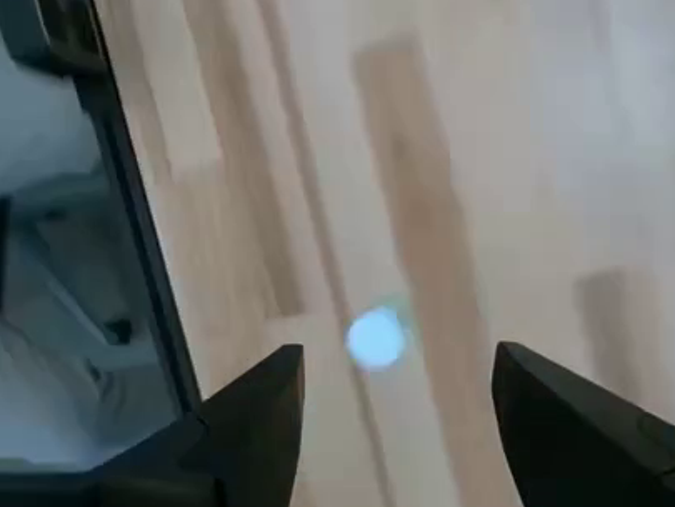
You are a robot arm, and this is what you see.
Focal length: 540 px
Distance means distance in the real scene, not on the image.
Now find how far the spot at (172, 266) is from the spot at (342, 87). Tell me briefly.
Close to 14.8 centimeters.
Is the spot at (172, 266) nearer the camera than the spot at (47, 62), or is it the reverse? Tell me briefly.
Going with the spot at (47, 62).
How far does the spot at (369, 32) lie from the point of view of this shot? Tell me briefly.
30.2 centimeters, roughly.
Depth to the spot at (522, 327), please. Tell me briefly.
About 29.6 centimeters from the camera.
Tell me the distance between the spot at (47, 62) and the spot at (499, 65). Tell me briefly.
roughly 23.9 centimeters
